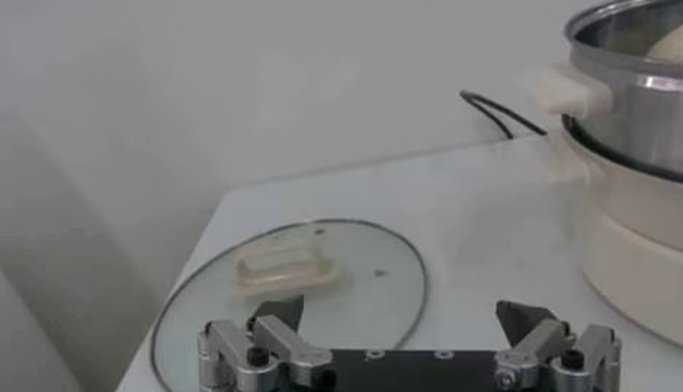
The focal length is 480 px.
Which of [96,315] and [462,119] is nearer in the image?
[462,119]

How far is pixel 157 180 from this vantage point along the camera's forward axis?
78.9 cm

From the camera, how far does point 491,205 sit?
57.8 cm

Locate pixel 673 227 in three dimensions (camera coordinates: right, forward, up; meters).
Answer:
(0.223, 0.303, -0.021)

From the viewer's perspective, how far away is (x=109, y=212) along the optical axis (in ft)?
2.694

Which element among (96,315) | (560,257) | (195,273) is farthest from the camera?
(96,315)

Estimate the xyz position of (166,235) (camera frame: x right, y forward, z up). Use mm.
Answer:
(-296, 837, -68)

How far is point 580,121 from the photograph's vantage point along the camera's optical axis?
0.356 metres

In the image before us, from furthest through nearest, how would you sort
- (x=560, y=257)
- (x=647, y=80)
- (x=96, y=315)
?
1. (x=96, y=315)
2. (x=560, y=257)
3. (x=647, y=80)

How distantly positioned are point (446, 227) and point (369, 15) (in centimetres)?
31.0

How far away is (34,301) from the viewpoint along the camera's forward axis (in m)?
0.920

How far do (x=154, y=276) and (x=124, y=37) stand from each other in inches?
16.38

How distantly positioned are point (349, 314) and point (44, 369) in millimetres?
586

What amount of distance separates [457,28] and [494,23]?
2.06 inches

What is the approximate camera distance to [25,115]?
0.746 m

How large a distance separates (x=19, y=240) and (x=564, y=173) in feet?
2.901

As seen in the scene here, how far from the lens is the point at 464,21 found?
0.644 meters

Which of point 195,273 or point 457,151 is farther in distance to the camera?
point 457,151

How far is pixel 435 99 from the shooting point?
0.699 m

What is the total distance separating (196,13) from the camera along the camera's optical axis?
0.663 m

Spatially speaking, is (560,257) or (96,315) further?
(96,315)

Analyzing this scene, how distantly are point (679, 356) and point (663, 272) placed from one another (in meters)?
0.073

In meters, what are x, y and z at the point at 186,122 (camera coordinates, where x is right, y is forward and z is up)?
(-0.232, 0.739, 0.111)
